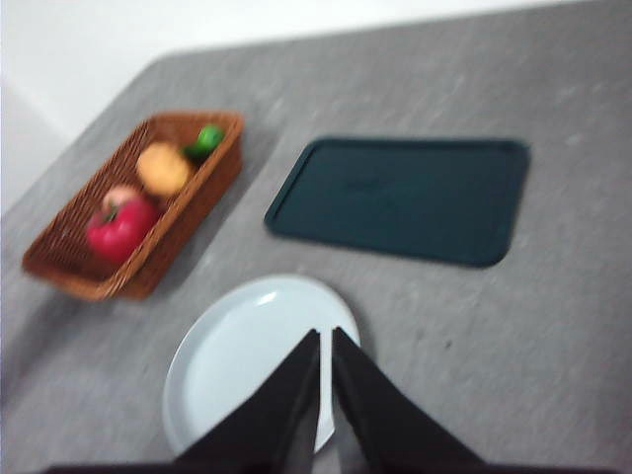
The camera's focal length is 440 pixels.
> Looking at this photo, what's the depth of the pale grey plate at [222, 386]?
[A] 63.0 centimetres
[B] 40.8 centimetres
B
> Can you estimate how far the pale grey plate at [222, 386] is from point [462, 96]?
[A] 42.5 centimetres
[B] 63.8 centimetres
A
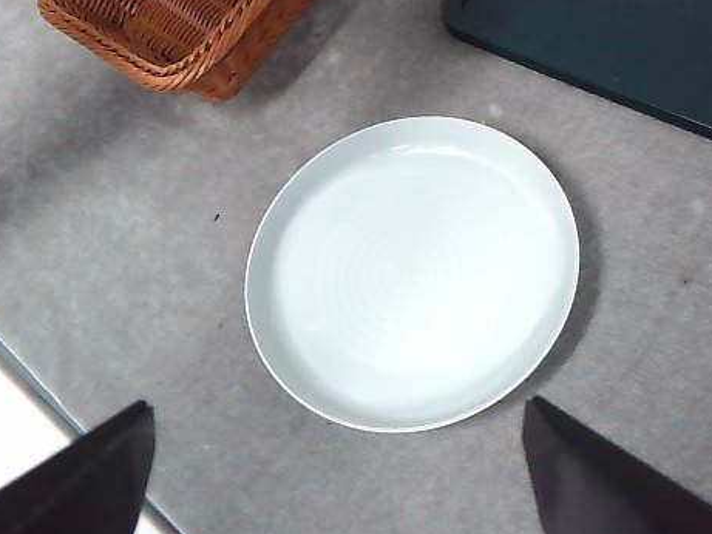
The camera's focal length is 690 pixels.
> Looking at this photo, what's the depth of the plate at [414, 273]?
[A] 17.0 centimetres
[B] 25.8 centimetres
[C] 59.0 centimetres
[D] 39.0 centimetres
D
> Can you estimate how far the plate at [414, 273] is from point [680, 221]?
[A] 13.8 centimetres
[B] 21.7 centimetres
A
